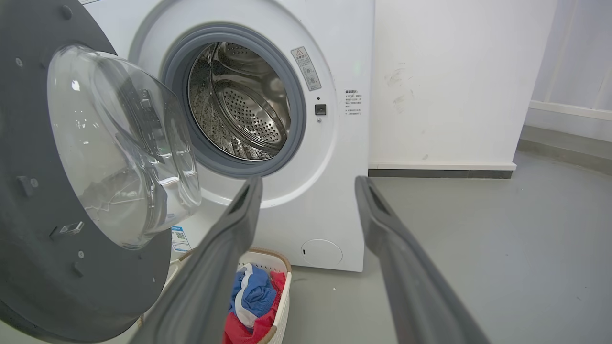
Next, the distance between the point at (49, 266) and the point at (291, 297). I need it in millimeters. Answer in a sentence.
The actual distance between the point at (49, 266) and the point at (291, 297) is close to 570 millimeters.
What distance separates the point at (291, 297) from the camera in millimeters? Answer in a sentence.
Judging by eye, the point at (291, 297) is 640 millimeters from the camera.
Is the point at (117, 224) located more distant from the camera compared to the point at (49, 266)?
Yep.
